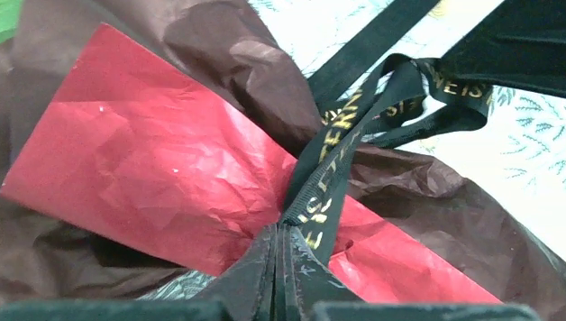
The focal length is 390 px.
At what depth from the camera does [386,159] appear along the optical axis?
0.745 ft

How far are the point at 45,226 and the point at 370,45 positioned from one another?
0.769 ft

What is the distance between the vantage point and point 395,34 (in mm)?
292

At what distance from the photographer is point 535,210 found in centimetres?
27.9

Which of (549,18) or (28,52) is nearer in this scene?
(28,52)

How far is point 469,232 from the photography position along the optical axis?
21.1 centimetres

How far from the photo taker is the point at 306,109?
20.0 centimetres

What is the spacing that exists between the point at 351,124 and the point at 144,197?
0.091 m

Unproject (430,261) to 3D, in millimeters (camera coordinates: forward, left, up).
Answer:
(156, -61, -42)

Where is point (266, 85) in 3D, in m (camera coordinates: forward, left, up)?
(0.204, 0.009, 0.039)

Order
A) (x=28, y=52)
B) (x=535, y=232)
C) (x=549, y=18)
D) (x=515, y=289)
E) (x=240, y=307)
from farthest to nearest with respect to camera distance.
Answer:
(x=535, y=232) → (x=515, y=289) → (x=549, y=18) → (x=28, y=52) → (x=240, y=307)

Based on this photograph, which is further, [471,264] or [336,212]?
[471,264]

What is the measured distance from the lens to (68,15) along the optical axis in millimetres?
145

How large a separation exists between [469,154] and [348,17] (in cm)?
13.3

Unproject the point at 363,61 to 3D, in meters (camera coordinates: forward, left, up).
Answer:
(0.282, -0.058, 0.070)

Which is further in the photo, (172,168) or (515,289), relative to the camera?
(515,289)

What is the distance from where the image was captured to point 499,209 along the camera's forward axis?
0.736ft

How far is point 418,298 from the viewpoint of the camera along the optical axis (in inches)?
6.09

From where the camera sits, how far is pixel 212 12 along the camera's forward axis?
207mm

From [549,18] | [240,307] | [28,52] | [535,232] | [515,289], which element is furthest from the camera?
[535,232]

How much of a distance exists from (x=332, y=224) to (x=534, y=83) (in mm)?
125

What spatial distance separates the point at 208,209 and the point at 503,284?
0.517 ft

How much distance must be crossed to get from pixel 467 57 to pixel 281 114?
0.103m
